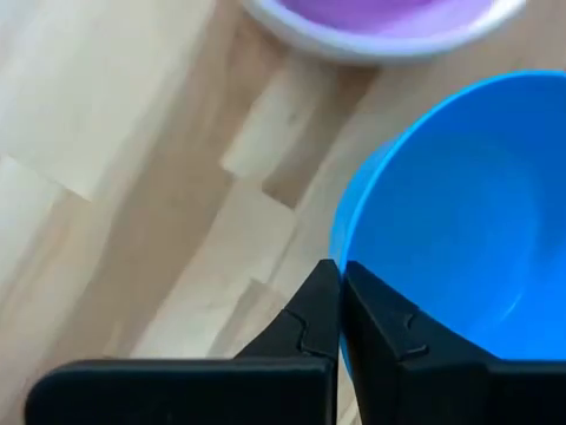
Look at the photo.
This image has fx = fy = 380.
A string stretched from point (264, 278) to point (311, 108) would measure 92 millimetres.
Point (106, 229) is at a depth of 193 millimetres.
Measured from the camera, the closer of point (264, 278) and point (492, 118) is point (492, 118).
Seen from the camera, point (445, 273) lies at a depth of 145 millimetres.
Given point (311, 108) and point (454, 307), the farther one from the lens is point (311, 108).
